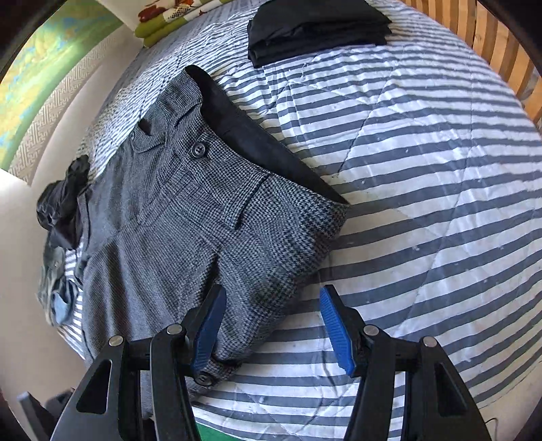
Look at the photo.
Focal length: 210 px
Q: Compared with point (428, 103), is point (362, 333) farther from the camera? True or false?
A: False
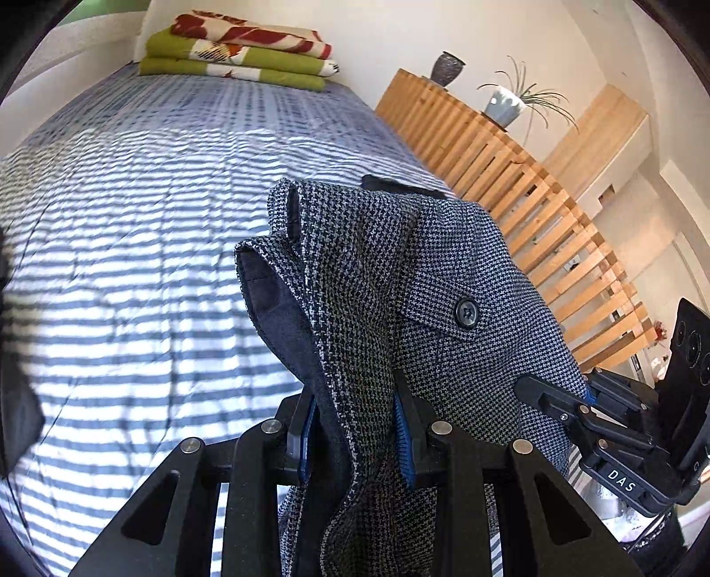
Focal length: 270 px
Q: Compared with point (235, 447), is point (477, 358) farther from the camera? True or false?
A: True
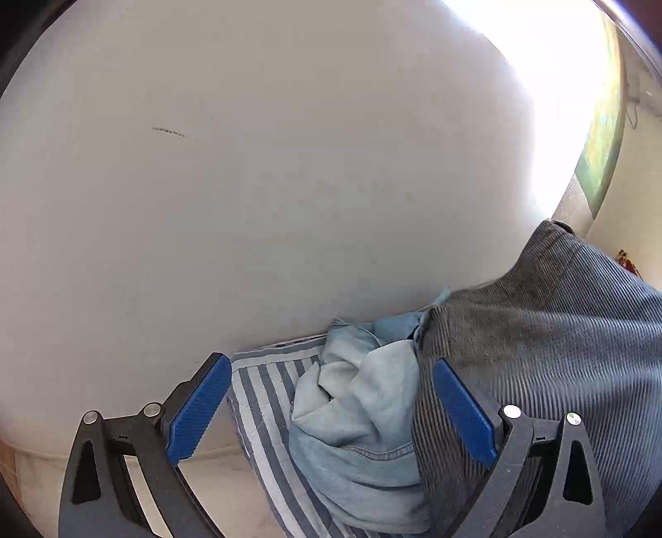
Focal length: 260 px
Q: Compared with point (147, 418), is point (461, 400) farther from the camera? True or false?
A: True
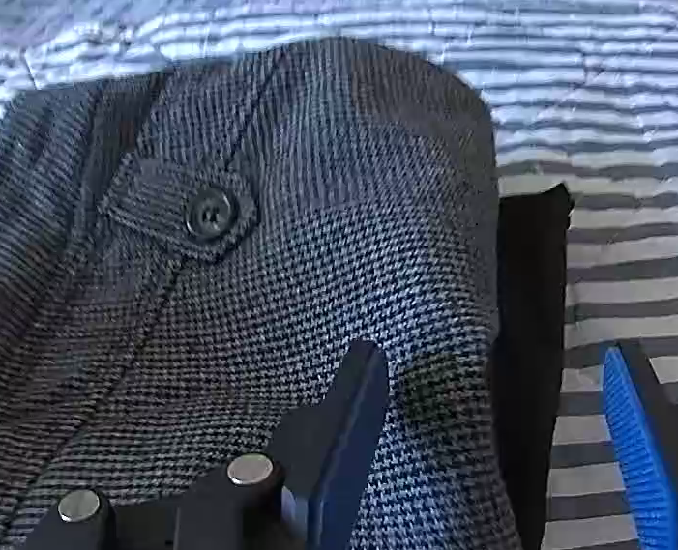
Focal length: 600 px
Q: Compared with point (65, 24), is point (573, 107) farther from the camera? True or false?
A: False
